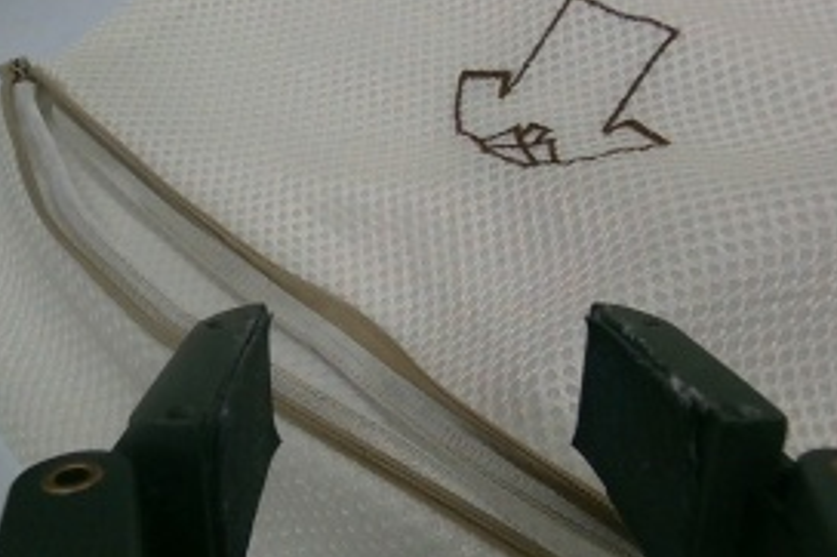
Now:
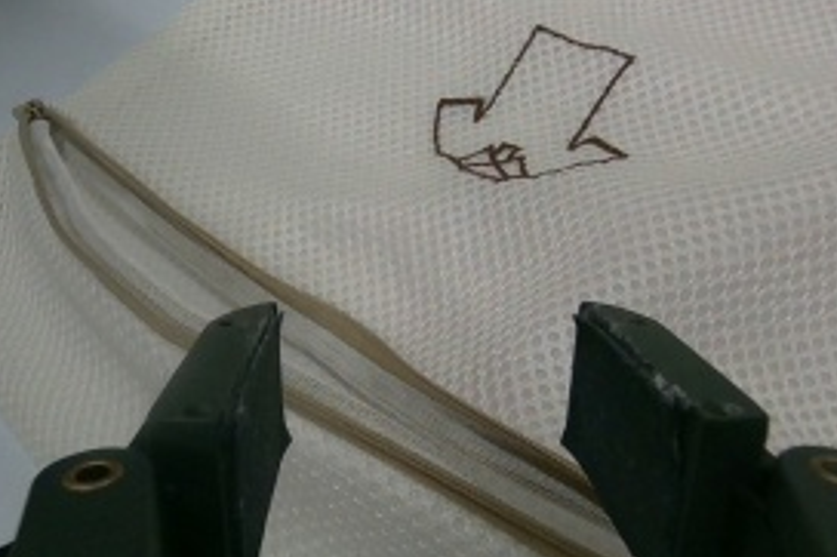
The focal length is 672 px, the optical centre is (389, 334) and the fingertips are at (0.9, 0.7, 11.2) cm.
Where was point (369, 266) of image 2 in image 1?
[382, 256]
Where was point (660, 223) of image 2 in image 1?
[707, 223]
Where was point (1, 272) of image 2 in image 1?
out of view
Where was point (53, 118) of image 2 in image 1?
[40, 79]
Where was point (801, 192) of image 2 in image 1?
out of view
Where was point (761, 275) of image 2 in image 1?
[818, 285]
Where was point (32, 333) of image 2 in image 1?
[15, 318]
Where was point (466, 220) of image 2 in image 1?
[489, 208]
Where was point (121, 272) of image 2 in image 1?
[107, 259]
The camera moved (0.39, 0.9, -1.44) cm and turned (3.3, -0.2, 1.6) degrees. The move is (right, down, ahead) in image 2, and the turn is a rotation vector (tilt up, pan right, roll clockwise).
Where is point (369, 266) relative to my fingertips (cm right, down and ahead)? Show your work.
In image 1: (382, 256)
Lens distortion: small
Without the rotation = (382, 256) rotated by (-3.3, 0.2, -1.6) degrees = (383, 295)
Disparity in y = 295 − 266 = 29 px
Pixels from centre = 295 − 334 = -39 px
Depth = (focal length × move down − pixels from centre × move ahead) ÷ disparity = (672 × 0.9 − (-39) × (-1.44)) ÷ 29 = (604.8 − 56.16) ÷ 29 = 548.64 ÷ 29 = 18.9 cm
Right of the camera = (x − centre x) × depth ÷ focal length = (369 − 389) × 18.9 ÷ 672 = -0.6 cm
Down from the camera = (y − centre y) × depth ÷ focal length = (266 − 334) × 18.9 ÷ 672 = -1.9 cm
Offset = (right, down, depth) − fingertips = (-0.6, -1.9, 18.9) − (0.9, 0.7, 11.2) = (-1.5, -2.6, 7.7) cm
Would closing now pinch that exact spot? no
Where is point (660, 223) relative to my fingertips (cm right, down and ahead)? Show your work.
In image 1: (707, 223)
Lens distortion: small
Without the rotation = (707, 223) rotated by (-3.3, 0.2, -1.6) degrees = (705, 253)
Disparity in x = 705 − 660 = 45 px
Pixels from centre = 705 − 389 = 316 px
Depth = (focal length × move right − pixels from centre × move ahead) ÷ disparity = (672 × 0.39 − 316 × (-1.44)) ÷ 45 = (262.08 − (-455.04)) ÷ 45 = 717.12 ÷ 45 = 15.9 cm
Right of the camera = (x − centre x) × depth ÷ focal length = (660 − 389) × 15.9 ÷ 672 = 6.4 cm
Down from the camera = (y − centre y) × depth ÷ focal length = (223 − 334) × 15.9 ÷ 672 = -2.6 cm
Offset = (right, down, depth) − fingertips = (6.4, -2.6, 15.9) − (0.9, 0.7, 11.2) = (5.5, -3.3, 4.7) cm
Would closing now pinch that exact spot? no
